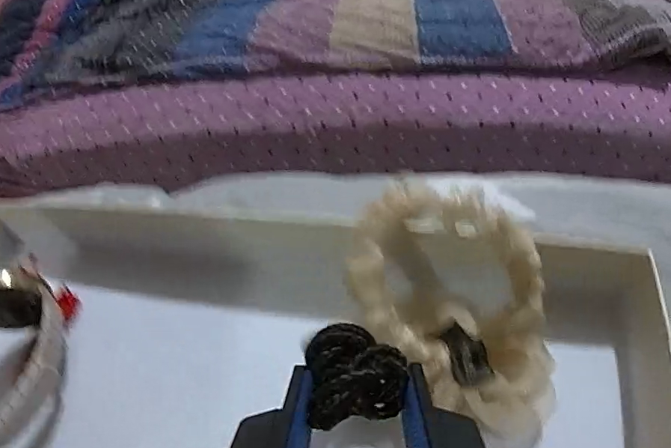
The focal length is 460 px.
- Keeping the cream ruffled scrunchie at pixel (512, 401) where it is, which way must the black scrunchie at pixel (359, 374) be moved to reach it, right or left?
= right
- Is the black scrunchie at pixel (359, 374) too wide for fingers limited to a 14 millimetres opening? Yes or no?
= Yes.
